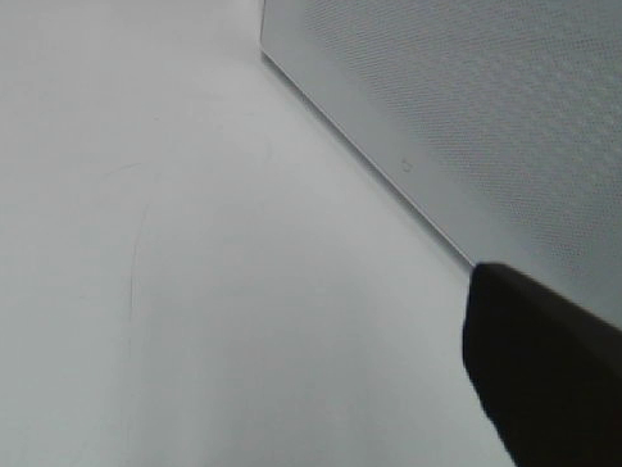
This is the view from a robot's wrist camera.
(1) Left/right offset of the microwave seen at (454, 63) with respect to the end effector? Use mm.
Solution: 130 millimetres to the right.
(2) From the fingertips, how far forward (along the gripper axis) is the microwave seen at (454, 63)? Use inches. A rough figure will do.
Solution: 9 inches.
